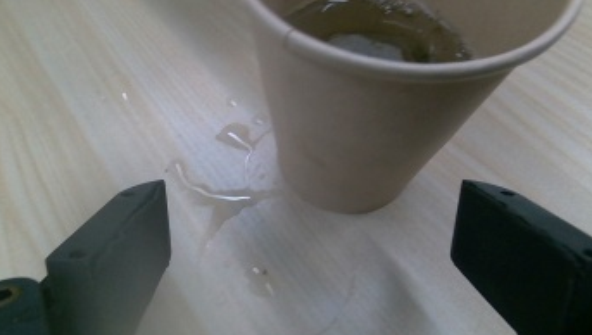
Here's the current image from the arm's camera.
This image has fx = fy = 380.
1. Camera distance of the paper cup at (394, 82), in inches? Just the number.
2.7
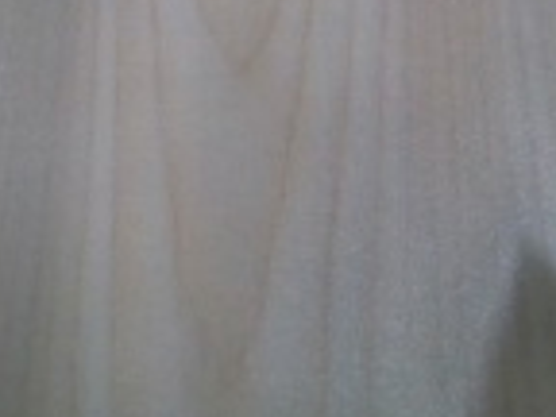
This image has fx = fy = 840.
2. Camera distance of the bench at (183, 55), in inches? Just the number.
4.4
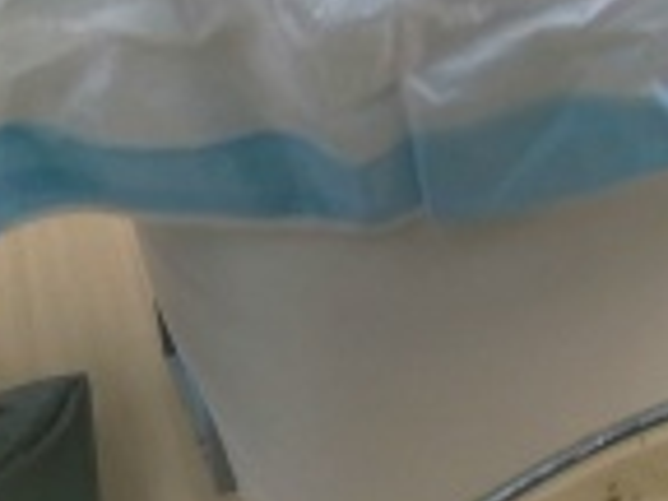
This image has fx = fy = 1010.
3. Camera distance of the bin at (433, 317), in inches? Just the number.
9.0
